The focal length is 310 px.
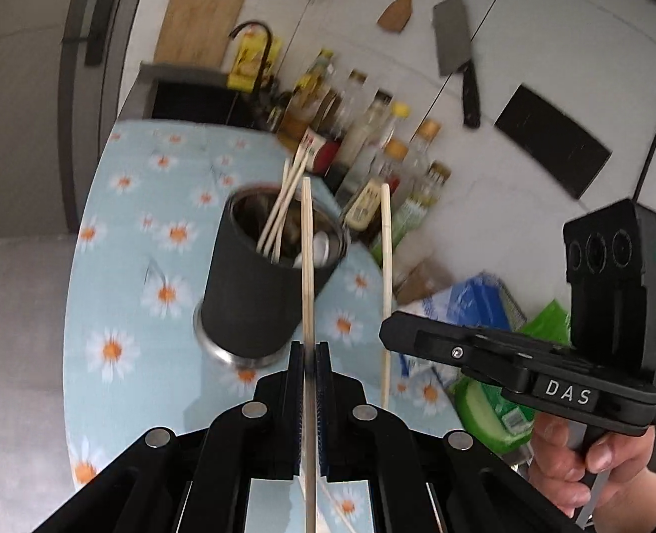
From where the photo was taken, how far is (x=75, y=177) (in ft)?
3.188

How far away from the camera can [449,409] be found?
1.275ft

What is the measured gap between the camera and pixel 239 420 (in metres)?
0.073

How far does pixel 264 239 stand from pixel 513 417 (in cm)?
38.8

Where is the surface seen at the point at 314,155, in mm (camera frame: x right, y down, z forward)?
(-28, -242, 642)

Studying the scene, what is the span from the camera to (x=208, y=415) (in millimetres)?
261

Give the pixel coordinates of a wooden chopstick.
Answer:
(307, 261)

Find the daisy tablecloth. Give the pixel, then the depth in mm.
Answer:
(125, 291), 305 mm

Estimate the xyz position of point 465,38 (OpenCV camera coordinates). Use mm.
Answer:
(245, -397, 387)

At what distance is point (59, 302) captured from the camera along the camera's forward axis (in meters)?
0.965

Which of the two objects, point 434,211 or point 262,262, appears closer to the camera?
point 262,262

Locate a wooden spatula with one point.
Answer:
(405,1)

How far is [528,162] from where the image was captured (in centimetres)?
35.5

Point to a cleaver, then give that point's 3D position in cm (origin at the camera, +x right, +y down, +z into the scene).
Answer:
(455, 46), at (23.1, -39.0, 41.1)

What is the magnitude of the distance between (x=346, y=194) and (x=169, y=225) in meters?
0.344

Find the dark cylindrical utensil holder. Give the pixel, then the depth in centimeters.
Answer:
[255,291], 23.3 centimeters

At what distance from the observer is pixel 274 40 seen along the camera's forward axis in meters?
0.893

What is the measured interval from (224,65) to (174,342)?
1057 mm

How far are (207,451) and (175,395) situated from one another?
9.70 inches

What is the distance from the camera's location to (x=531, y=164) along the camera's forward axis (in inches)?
13.85

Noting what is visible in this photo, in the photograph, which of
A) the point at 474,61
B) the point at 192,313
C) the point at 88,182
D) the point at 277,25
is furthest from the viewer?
the point at 88,182

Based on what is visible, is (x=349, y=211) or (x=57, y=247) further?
(x=57, y=247)

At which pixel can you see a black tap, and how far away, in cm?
(269,40), 79.7 cm
